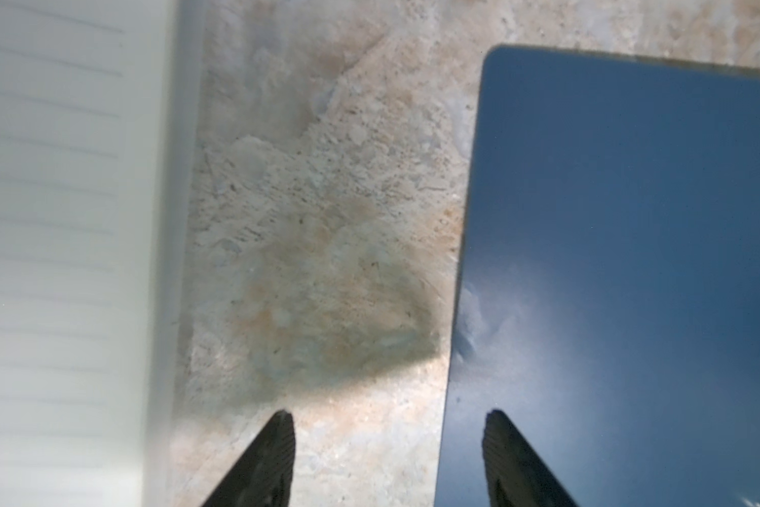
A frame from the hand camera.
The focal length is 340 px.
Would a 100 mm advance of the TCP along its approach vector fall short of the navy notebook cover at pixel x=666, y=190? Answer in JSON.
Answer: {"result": false}
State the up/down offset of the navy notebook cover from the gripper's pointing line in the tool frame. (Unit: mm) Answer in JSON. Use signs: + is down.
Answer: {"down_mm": -46}
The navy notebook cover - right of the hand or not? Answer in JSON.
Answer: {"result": true}
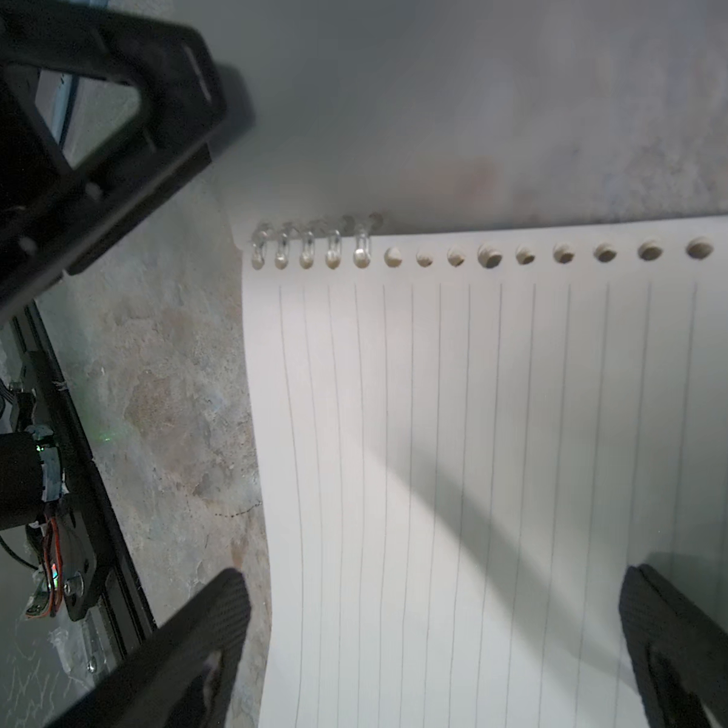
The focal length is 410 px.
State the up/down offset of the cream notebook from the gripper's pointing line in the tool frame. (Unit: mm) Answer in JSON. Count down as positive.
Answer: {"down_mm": -40}
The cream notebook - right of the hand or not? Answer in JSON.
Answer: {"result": true}
